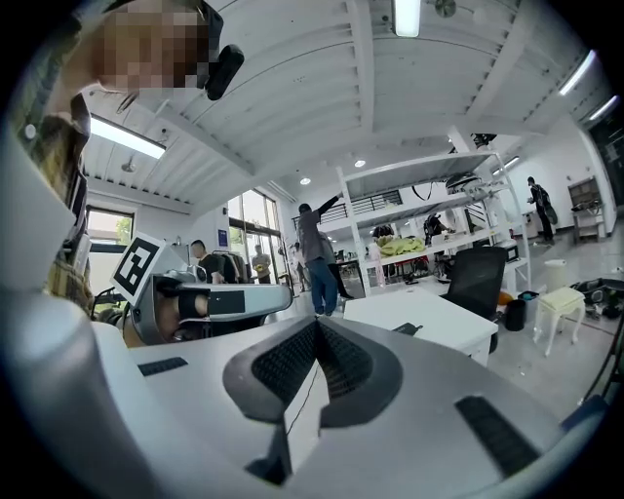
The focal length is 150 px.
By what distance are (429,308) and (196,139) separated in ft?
8.66

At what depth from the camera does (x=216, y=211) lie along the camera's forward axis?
389.0 centimetres

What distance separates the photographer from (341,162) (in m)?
4.58

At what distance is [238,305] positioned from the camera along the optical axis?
0.360 feet

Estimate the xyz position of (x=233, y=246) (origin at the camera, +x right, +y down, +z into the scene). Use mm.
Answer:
(-2640, 105, 4411)

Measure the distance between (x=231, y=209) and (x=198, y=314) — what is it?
533.1cm

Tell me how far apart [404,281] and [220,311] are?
206.6 centimetres

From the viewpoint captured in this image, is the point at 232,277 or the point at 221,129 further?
the point at 232,277

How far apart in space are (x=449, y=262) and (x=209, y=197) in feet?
14.45

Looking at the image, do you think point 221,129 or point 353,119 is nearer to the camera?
point 221,129

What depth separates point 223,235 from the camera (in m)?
4.01

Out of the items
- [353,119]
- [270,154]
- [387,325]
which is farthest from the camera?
[270,154]

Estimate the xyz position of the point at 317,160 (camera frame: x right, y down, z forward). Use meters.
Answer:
(0.041, -1.323, 2.169)

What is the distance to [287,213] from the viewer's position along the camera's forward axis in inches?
240.83

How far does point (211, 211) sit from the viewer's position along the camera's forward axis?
367.5 cm

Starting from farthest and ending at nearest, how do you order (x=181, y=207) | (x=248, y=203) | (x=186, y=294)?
(x=248, y=203) → (x=181, y=207) → (x=186, y=294)

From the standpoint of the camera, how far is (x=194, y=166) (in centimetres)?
190.8

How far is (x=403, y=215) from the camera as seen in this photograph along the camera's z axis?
5.306 feet

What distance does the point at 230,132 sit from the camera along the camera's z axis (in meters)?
1.52

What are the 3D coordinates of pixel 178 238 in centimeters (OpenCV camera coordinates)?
(-271.8, -9.1, 231.8)

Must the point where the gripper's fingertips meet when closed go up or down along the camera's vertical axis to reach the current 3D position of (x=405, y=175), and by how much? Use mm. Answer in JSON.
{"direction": "up", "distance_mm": 813}

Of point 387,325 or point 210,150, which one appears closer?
point 387,325

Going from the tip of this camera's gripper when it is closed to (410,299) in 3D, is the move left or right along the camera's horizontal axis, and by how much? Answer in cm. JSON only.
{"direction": "right", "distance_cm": 63.8}

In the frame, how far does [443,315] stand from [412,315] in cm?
15.4

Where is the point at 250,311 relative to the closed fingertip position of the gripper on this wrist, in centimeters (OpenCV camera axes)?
(-4.8, 0.5, 0.6)

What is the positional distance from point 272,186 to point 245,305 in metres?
6.42

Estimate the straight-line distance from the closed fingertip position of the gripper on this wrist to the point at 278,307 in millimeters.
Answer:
32
